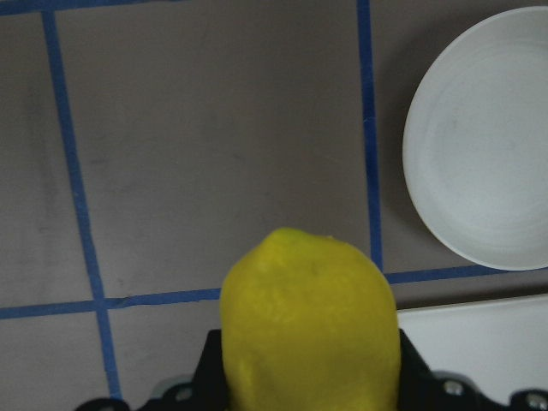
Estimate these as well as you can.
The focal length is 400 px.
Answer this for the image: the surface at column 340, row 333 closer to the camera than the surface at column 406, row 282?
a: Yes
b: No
a: Yes
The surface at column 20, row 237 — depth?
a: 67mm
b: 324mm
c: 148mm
b: 324mm
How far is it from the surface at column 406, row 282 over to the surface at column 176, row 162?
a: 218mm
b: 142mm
a: 218mm
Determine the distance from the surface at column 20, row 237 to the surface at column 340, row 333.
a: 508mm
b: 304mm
b: 304mm
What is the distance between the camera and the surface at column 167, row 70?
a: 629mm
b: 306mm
b: 306mm
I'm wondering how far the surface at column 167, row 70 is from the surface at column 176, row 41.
23mm.
